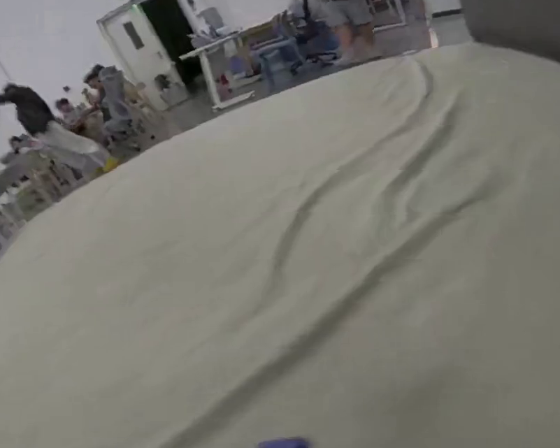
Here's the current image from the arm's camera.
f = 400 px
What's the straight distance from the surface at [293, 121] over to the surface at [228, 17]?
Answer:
approx. 626.1 cm
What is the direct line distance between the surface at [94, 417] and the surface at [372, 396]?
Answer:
approx. 29.1 cm
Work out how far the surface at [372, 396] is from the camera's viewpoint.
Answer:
approx. 26.0 cm
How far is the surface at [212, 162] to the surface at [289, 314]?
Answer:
approx. 61.2 cm
